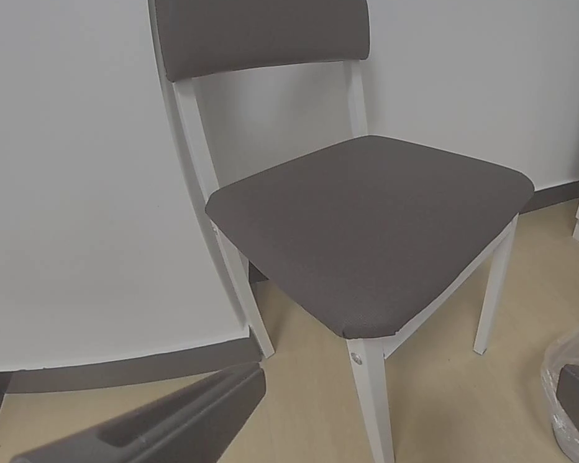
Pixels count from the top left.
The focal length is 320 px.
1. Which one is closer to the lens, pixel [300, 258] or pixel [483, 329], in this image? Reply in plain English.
It's pixel [300, 258].
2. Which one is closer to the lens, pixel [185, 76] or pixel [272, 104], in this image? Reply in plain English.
It's pixel [185, 76].
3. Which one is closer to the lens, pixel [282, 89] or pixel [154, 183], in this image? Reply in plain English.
It's pixel [154, 183].
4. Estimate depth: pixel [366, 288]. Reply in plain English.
That's 10.8 inches.
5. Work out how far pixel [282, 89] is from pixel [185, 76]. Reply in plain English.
Close to 13.0 inches.
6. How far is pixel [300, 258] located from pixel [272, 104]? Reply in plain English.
About 20.7 inches.
